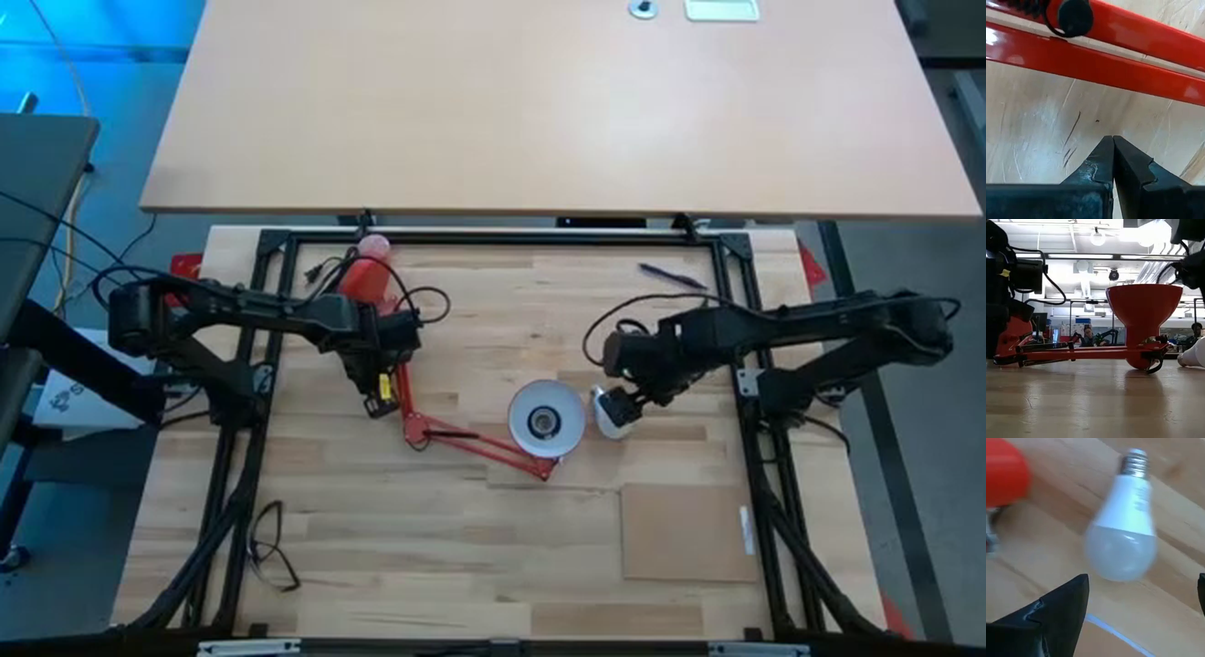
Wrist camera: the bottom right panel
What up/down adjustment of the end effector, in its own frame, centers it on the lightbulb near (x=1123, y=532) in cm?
up by 1.6 centimetres
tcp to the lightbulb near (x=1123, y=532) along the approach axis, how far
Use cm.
about 4.4 centimetres
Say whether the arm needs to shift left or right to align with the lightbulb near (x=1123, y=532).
left
